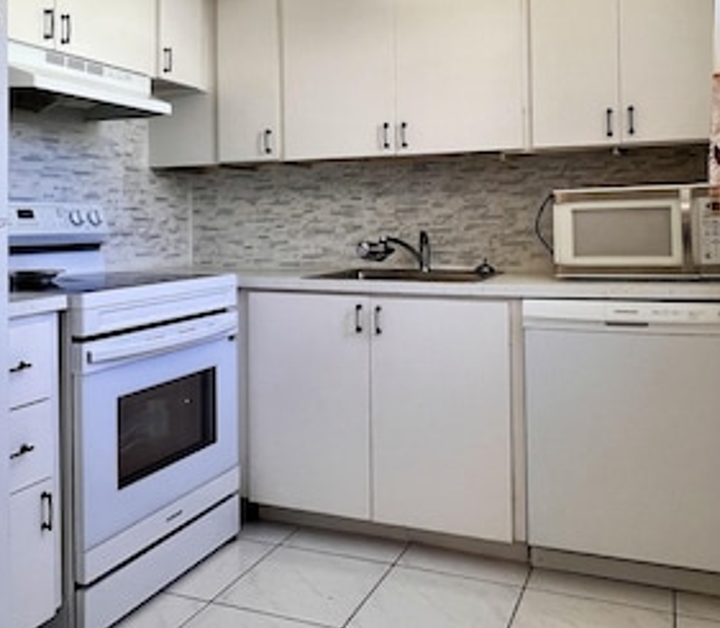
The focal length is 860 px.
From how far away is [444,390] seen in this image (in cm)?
305

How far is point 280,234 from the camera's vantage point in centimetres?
388

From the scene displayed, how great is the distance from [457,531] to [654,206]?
4.17ft

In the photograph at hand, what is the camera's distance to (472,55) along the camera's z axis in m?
3.28

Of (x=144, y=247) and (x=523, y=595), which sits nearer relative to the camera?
(x=523, y=595)

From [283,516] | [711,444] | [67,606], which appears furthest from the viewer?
[283,516]

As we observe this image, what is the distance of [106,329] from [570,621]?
5.07 feet

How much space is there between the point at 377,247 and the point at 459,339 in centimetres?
80

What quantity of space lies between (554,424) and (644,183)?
109 centimetres

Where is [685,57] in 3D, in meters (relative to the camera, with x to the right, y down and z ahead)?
(1.10, -0.90, 3.09)

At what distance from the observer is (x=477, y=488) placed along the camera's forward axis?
3051 mm

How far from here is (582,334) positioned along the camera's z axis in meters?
2.89

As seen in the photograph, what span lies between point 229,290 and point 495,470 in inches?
41.8

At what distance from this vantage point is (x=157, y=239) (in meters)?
3.77

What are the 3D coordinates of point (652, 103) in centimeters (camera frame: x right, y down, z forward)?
(100, -75, 313)

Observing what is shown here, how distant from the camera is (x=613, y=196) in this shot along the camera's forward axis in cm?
308

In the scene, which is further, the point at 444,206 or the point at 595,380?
the point at 444,206

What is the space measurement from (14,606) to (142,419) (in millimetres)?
654

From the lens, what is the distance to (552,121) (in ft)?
10.6

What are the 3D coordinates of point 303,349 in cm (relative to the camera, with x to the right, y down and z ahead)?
(-22, 12, 320)

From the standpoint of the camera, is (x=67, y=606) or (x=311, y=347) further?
(x=311, y=347)

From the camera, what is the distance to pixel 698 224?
3.01 metres

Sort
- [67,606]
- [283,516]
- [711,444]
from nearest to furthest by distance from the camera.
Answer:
[67,606] < [711,444] < [283,516]
